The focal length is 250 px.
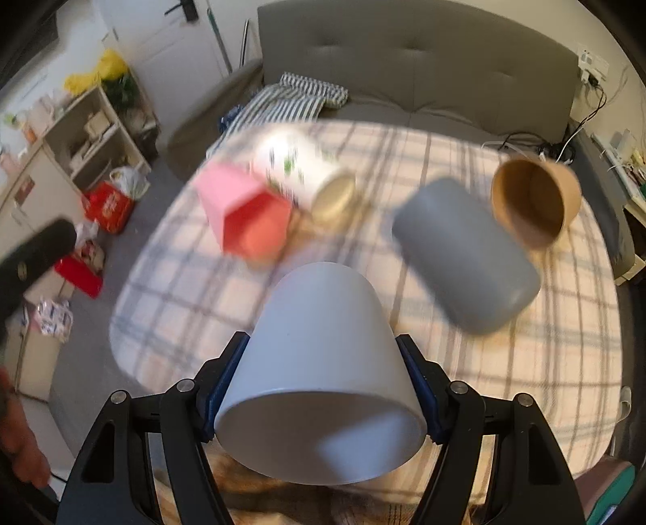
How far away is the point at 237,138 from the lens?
328mm

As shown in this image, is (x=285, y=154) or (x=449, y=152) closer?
(x=285, y=154)

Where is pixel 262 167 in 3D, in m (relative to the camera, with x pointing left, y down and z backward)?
(0.054, -0.092, -0.205)

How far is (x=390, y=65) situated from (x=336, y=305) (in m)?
0.85

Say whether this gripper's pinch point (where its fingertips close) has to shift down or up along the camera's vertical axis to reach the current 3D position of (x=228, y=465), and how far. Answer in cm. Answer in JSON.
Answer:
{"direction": "down", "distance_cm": 11.4}

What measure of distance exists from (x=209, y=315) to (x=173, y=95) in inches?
66.52

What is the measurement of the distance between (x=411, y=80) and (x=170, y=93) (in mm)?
1450

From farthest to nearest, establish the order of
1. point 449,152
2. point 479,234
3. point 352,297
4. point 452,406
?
point 449,152
point 479,234
point 352,297
point 452,406

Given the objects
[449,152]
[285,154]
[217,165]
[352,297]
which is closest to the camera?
[352,297]

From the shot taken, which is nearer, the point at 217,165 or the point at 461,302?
the point at 461,302

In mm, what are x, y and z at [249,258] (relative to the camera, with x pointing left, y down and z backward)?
(65, -11, -215)

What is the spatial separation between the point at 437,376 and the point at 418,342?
95 millimetres

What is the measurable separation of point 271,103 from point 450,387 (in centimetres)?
85.5

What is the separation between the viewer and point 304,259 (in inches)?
8.27

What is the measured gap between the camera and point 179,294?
208 mm

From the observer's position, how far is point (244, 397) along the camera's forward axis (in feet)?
0.20

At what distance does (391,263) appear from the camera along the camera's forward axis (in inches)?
7.81

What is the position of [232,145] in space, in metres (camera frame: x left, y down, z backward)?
(0.134, -0.187, -0.320)

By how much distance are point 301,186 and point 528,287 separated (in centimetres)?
17.7

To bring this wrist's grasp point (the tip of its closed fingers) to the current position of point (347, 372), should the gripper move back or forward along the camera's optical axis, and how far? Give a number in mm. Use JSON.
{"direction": "back", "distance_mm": 66}

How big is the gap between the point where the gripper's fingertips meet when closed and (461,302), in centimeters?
8.6

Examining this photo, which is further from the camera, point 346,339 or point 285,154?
point 285,154

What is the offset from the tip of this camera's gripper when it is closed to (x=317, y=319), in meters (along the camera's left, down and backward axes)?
(0.003, -0.019, 0.043)

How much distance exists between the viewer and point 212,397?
2.62 inches

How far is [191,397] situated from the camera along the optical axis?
0.06 metres

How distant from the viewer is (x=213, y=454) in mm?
143

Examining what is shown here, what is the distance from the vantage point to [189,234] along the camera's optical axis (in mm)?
243
